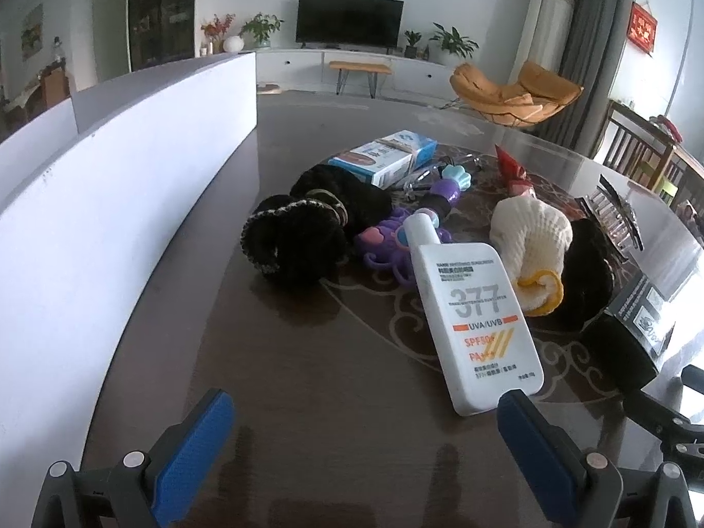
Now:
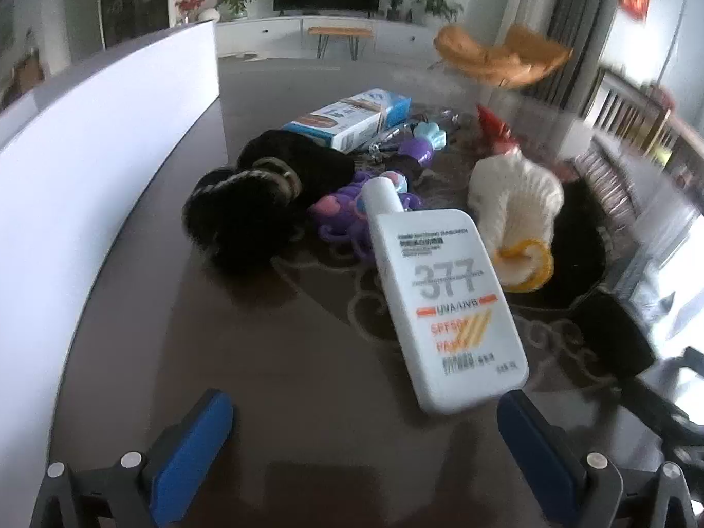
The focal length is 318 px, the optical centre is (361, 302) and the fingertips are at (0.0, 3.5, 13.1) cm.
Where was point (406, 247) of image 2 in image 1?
[443, 273]
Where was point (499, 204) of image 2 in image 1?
[518, 239]
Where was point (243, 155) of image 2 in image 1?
[296, 185]
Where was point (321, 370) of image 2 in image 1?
[366, 377]
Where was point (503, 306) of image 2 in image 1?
[523, 325]
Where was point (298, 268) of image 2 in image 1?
[343, 289]
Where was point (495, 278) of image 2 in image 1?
[516, 302]
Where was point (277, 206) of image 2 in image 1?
[333, 233]
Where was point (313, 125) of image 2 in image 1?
[354, 163]
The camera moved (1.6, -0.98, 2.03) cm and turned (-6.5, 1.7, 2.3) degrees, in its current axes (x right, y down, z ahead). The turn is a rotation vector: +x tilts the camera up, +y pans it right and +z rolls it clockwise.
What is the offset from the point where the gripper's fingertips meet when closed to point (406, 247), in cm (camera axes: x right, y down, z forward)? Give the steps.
Match in image 1: (443, 273)
Lens distortion: too large to triangulate
Estimated depth ≈ 12.7 cm
Right of the camera = (x - centre x) · depth / focal length = (406 - 361) · 12.7 / 318 = 1.8 cm
Down from the camera = (y - centre y) · depth / focal length = (247 - 302) · 12.7 / 318 = -2.2 cm
Offset = (right, down, depth) - fingertips = (1.8, -2.2, 12.7) - (0.0, 3.5, 13.1) = (1.8, -5.7, -0.4) cm
Between the fingers? no
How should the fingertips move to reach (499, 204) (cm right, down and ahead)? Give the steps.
Match in image 1: (518, 239)
Lens distortion: too large to triangulate
Estimated depth ≈ 16.1 cm
Right of the camera ≈ 7.8 cm
Down from the camera ≈ -5.5 cm
Offset = (right, down, depth) - fingertips = (7.8, -5.5, 16.1) - (0.0, 3.5, 13.1) = (7.8, -9.0, 3.0) cm
Between the fingers? no
